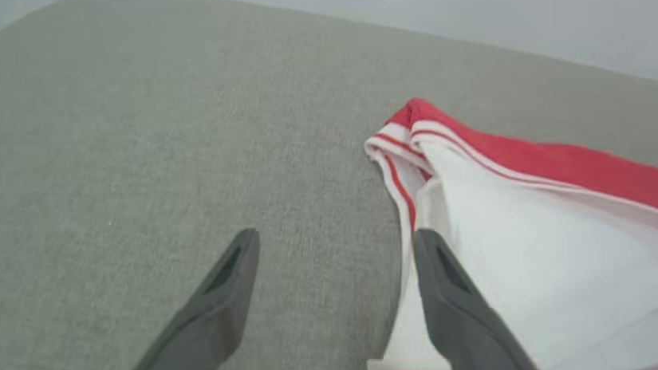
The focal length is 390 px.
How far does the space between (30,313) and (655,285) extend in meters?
0.24

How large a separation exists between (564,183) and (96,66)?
0.29 m

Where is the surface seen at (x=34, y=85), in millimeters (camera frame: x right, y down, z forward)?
(-183, -62, 240)

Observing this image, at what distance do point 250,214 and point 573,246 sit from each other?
141 mm

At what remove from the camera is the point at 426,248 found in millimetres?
92

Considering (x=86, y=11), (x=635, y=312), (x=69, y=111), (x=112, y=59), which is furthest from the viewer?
(x=86, y=11)

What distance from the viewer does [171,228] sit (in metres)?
0.17

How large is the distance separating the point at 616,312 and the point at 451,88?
181mm

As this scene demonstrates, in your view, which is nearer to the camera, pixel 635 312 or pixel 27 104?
pixel 635 312

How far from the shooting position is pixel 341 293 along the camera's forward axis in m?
0.15

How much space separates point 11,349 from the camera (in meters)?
0.13

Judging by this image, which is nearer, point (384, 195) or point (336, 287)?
point (336, 287)

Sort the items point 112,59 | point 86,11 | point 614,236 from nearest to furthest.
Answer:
point 614,236 → point 112,59 → point 86,11

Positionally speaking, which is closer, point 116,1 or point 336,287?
point 336,287

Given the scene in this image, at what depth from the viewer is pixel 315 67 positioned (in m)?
0.28

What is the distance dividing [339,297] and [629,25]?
2.076ft

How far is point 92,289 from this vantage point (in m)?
0.15

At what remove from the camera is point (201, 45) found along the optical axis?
0.958ft

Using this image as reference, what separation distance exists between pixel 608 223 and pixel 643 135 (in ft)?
0.44

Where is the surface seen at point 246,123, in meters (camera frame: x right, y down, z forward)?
(-0.047, -0.034, 0.221)

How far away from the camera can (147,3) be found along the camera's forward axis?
0.36m

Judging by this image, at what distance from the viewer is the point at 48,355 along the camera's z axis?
12.9 centimetres

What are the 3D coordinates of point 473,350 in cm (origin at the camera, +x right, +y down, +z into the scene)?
(2.6, 3.0, 6.8)
